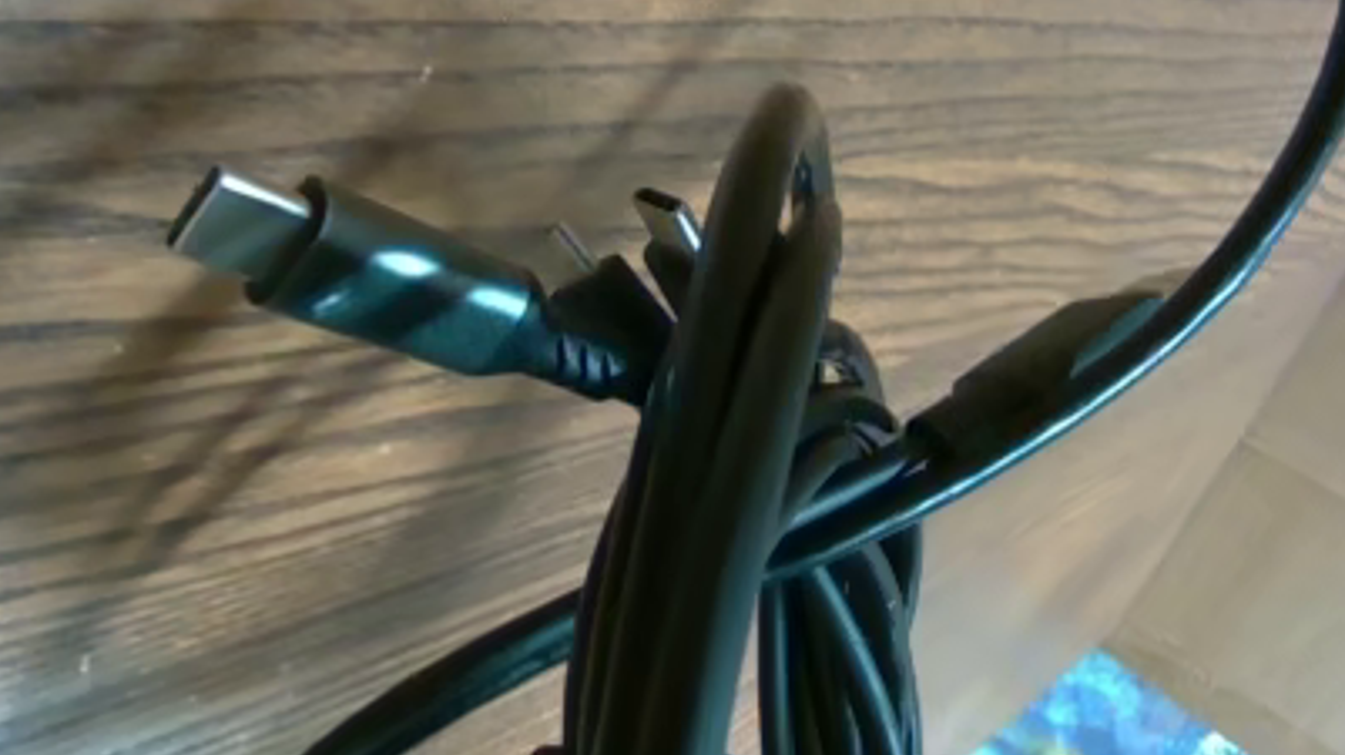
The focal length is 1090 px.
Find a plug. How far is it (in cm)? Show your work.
Location: (370, 273)
Opposite edges: (394, 351), (437, 231)
Apparent size = √((437 − 394)² + (351 − 231)²) = 127 px
Real size ≈ 1.2 cm
Depth = focal length × real size / apparent size = 1090 × 1.2 / 127 = 10.3 cm
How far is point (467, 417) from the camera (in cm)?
17.0
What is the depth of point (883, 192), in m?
0.23
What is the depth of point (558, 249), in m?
0.16
